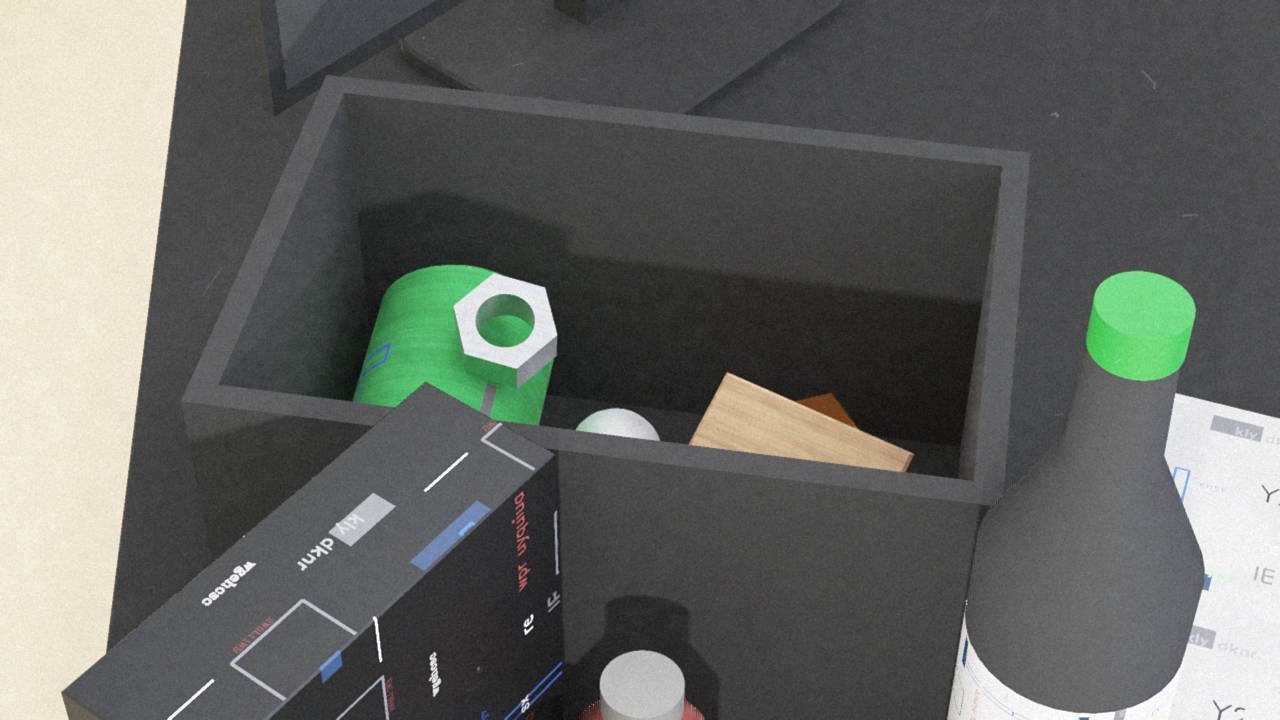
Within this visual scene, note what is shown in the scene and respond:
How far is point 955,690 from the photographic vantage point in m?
0.812

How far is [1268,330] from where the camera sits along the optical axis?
43.89 inches

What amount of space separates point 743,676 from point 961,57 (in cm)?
49.9

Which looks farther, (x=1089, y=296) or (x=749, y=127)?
(x=1089, y=296)

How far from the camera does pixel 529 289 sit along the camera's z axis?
3.096 ft

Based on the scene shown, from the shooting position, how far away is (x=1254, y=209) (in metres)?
1.180

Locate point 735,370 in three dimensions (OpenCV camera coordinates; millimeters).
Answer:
(44, 5, 1044)

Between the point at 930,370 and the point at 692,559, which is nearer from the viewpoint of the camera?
the point at 692,559

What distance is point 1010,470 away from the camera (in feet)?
3.435

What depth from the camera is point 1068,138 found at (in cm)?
122.1

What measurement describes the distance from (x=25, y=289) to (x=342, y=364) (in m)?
1.206

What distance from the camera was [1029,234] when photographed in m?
1.165

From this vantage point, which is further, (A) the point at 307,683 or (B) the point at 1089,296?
(B) the point at 1089,296

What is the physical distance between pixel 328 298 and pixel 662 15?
37.1 centimetres

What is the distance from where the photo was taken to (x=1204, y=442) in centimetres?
104.1

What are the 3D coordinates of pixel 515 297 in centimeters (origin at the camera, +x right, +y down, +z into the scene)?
(-5.1, -2.6, 94.4)

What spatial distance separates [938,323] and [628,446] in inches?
9.08
